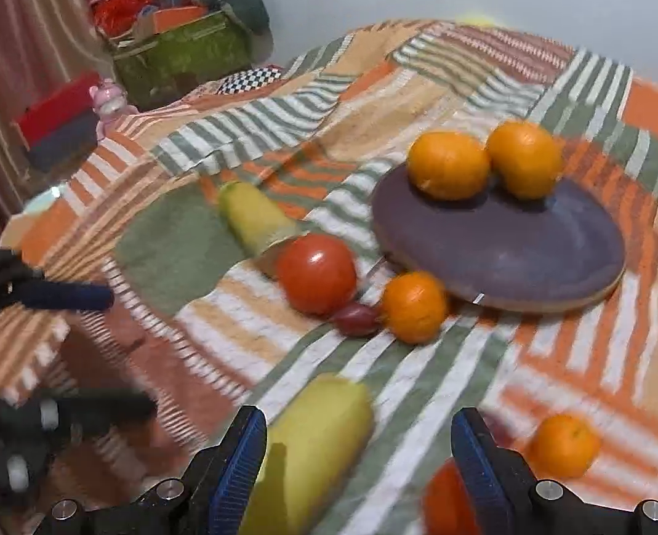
1. Point to a round red tomato. Answer missing if you can't see it.
column 316, row 273
2. Where in the image can you see a medium orange? Answer missing if you can't see it.
column 413, row 306
3. Estimate how far point column 615, row 364 lies from the long pale-yellow squash-like fruit located at column 298, row 468 in the physical scene. Roughly is fine. Spell it out. Answer missing if you can't see it.
Eighteen centimetres.
